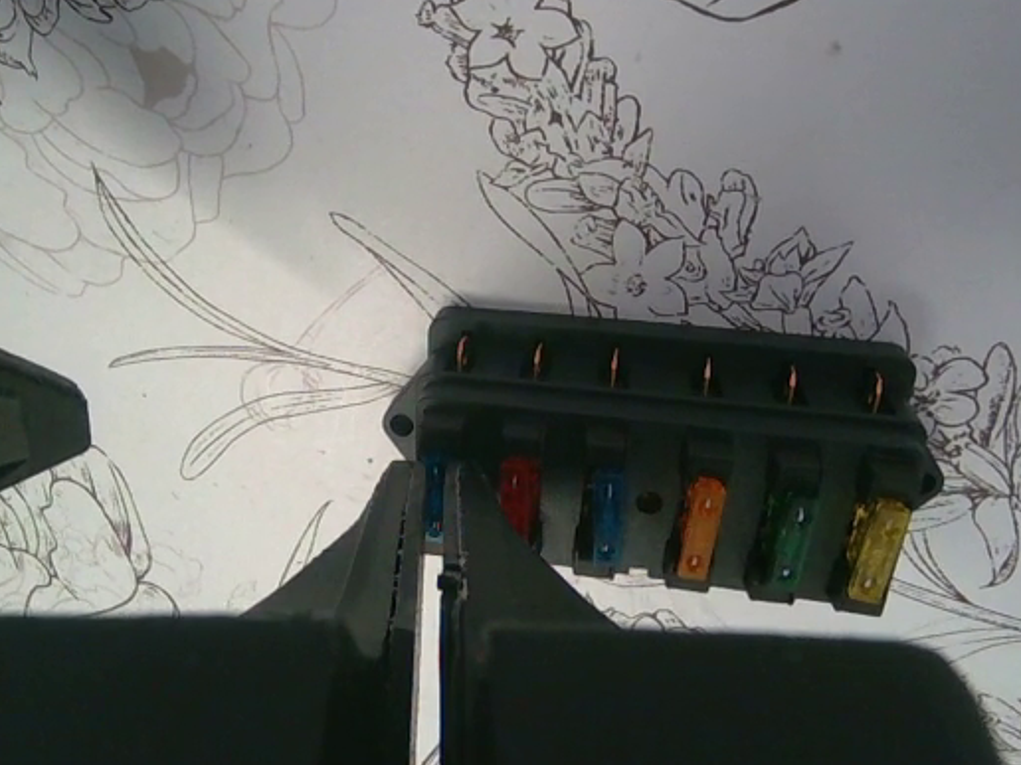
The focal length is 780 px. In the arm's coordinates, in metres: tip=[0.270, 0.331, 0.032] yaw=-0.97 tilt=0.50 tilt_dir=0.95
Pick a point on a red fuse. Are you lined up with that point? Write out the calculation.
Red fuse: at (519, 471)
Going straight down, the gripper lands at: (445, 408)
Offset right in the picture ≈ 0.020 m
Offset up in the picture ≈ 0.003 m
Picture right, in the arm's axes = (cos(yaw), sin(yaw)) = (cos(-0.97), sin(-0.97)) = (0.565, -0.825)
Picture up, in the arm's axes = (-sin(yaw), cos(yaw)) = (0.825, 0.565)
Move = offset right × picture right + offset up × picture up = 0.020 × (0.565, -0.825) + 0.003 × (0.825, 0.565) = (0.014, -0.015) m
Goal = tip + move = (0.270, 0.331) + (0.014, -0.015) = (0.284, 0.316) m
Length of the move = √(0.014² + (-0.015)²) = 0.021 m
Lined up (within 0.02 m)? 0.021 ≥ 0.02, so no
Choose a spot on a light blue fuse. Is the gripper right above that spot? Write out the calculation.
Light blue fuse: at (606, 489)
Going straight down, the gripper lands at: (445, 408)
Offset right in the picture ≈ 0.036 m
Offset up in the picture ≈ 0.000 m
Picture right, in the arm's axes = (cos(yaw), sin(yaw)) = (cos(-0.97), sin(-0.97)) = (0.565, -0.825)
Picture up, in the arm's axes = (-sin(yaw), cos(yaw)) = (0.825, 0.565)
Move = offset right × picture right + offset up × picture up = 0.036 × (0.565, -0.825) + 0.000 × (0.825, 0.565) = (0.020, -0.030) m
Goal = tip + move = (0.270, 0.331) + (0.020, -0.030) = (0.290, 0.301) m
Length of the move = √(0.020² + (-0.030)²) = 0.036 m
Lined up (within 0.02 m)? 0.036 ≥ 0.02, so no
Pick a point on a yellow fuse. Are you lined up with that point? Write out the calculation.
Yellow fuse: at (875, 544)
Going straight down, the gripper lands at: (445, 408)
Offset right in the picture ≈ 0.085 m
Offset up in the picture ≈ -0.007 m
Picture right, in the arm's axes = (cos(yaw), sin(yaw)) = (cos(-0.97), sin(-0.97)) = (0.565, -0.825)
Picture up, in the arm's axes = (-sin(yaw), cos(yaw)) = (0.825, 0.565)
Move = offset right × picture right + offset up × picture up = 0.085 × (0.565, -0.825) + (-0.007) × (0.825, 0.565) = (0.042, -0.074) m
Goal = tip + move = (0.270, 0.331) + (0.042, -0.074) = (0.312, 0.257) m
Length of the move = √(0.042² + (-0.074)²) = 0.085 m
Lined up (within 0.02 m)? 0.085 ≥ 0.02, so no
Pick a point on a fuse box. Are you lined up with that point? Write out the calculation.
Fuse box: at (756, 461)
Going straight down, the gripper lands at: (445, 408)
Offset right in the picture ≈ 0.063 m
Offset up in the picture ≈ 0.005 m (as if seen from straight overhead; perspective puts the point's pixel below the landing spot)
Picture right, in the arm's axes = (cos(yaw), sin(yaw)) = (cos(-0.97), sin(-0.97)) = (0.565, -0.825)
Picture up, in the arm's axes = (-sin(yaw), cos(yaw)) = (0.825, 0.565)
Move = offset right × picture right + offset up × picture up = 0.063 × (0.565, -0.825) + 0.005 × (0.825, 0.565) = (0.040, -0.049) m
Goal = tip + move = (0.270, 0.331) + (0.040, -0.049) = (0.310, 0.282) m
Length of the move = √(0.040² + (-0.049)²) = 0.063 m
Lined up (within 0.02 m)? 0.063 ≥ 0.02, so no
